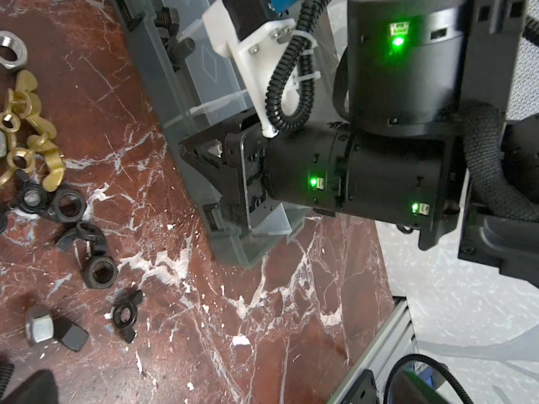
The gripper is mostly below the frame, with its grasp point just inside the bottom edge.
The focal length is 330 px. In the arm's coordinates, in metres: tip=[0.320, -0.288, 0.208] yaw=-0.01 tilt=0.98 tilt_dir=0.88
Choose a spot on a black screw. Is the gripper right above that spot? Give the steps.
Black screw: pixel (2, 374)
Going straight down, the gripper lands at: (44, 334)
Offset right in the picture ≈ -0.018 m
Offset up in the picture ≈ -0.022 m
Picture right, in the arm's axes = (cos(yaw), sin(yaw)) = (cos(-0.01), sin(-0.01)) = (1.000, -0.010)
Picture up, in the arm's axes = (-sin(yaw), cos(yaw)) = (0.010, 1.000)
Move = offset right × picture right + offset up × picture up = -0.018 × (1.000, -0.010) + (-0.022) × (0.010, 1.000) = (-0.018, -0.022) m
Goal = tip + move = (0.320, -0.288) + (-0.018, -0.022) = (0.302, -0.310) m
Distance to move = √((-0.018)² + (-0.022)²) = 0.028 m
Lined up (within 0.02 m)? 0.028 ≥ 0.02, so no
